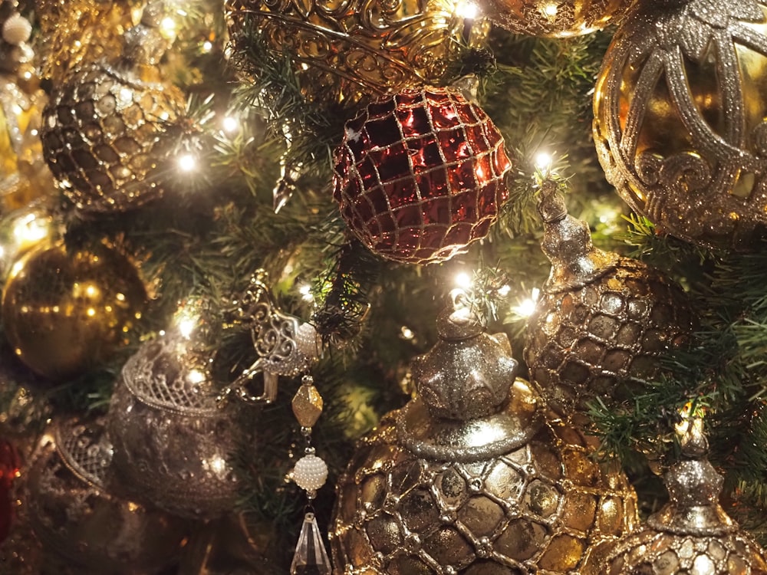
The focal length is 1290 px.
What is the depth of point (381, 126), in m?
0.584
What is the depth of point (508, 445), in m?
0.595
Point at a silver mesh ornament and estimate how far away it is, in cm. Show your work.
Location: (173, 432)
Endpoints: (150, 341), (196, 517)
Size in pixels = √((196 - 150)² + (517 - 341)²) = 182 px
Actual size ≈ 10.1 cm
Distance = focal length · actual size / size in pixels = 1290 · 10.1 / 182 = 71.6 cm
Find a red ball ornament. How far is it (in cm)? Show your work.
Location: (420, 175)
Endpoints: (367, 245), (475, 104)
Size in pixels = √((475 - 367)² + (245 - 104)²) = 178 px
Actual size ≈ 8.1 cm
Distance = focal length · actual size / size in pixels = 1290 · 8.1 / 178 = 58.7 cm
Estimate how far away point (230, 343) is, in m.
0.711
